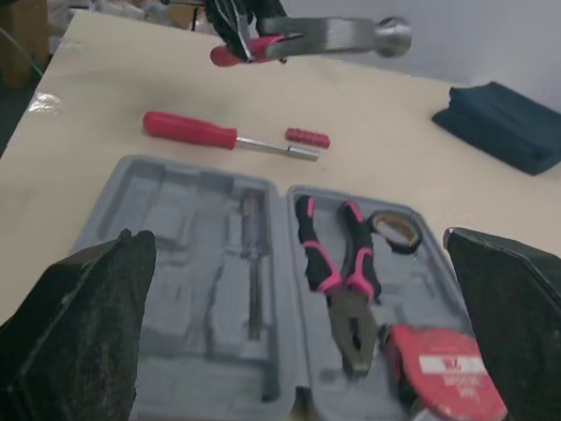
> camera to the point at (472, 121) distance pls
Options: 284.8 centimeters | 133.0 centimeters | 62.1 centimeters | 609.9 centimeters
62.1 centimeters
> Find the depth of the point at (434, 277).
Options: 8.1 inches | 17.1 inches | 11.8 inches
11.8 inches
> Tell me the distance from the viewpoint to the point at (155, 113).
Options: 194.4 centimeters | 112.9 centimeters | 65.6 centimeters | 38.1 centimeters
38.1 centimeters
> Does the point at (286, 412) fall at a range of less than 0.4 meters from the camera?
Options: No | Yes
Yes
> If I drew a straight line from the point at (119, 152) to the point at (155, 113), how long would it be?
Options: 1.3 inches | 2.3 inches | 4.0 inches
2.3 inches
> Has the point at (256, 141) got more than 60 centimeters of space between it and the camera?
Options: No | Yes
No
